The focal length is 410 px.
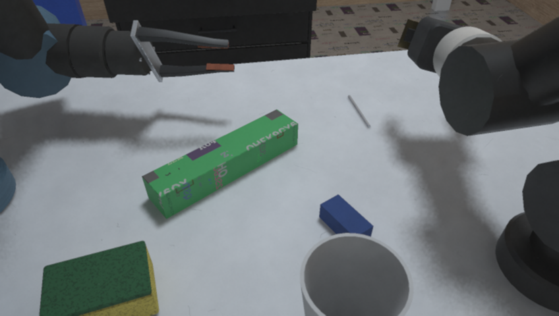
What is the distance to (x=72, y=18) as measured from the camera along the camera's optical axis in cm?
226.1

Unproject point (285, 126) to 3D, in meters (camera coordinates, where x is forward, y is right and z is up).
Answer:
(0.554, 0.008, 0.042)

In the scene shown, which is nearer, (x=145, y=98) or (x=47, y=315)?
(x=47, y=315)

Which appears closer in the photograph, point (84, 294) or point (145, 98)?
point (84, 294)

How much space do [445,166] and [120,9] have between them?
119.5 centimetres

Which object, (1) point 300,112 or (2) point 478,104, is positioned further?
(1) point 300,112

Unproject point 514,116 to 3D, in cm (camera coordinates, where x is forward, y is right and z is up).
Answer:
(35.4, 20.1, 3.5)

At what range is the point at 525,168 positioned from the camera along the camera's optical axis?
1.798 ft

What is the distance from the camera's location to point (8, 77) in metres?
0.53

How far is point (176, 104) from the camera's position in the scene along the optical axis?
661 millimetres

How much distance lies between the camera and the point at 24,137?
59.8cm

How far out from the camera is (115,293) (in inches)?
14.49

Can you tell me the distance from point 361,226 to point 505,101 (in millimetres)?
189

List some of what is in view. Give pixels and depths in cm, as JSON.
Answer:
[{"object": "box", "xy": [219, 162], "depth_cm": 50.0}, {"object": "block", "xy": [343, 217], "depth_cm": 45.7}, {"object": "sponge", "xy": [101, 284], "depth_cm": 37.4}]

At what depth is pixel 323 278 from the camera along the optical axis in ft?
1.14

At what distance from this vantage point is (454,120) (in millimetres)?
396

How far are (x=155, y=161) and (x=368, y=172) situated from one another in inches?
11.27

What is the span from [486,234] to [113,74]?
0.52 metres
